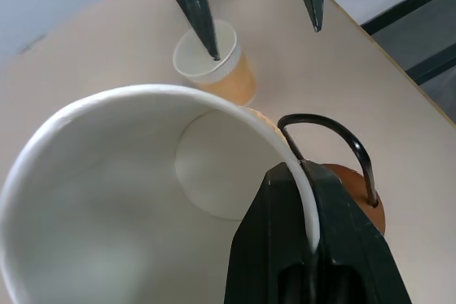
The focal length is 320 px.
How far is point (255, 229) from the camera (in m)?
0.064
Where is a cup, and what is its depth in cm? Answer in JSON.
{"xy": [226, 78], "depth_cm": 31.4}
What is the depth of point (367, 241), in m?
0.061
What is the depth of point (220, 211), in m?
0.138
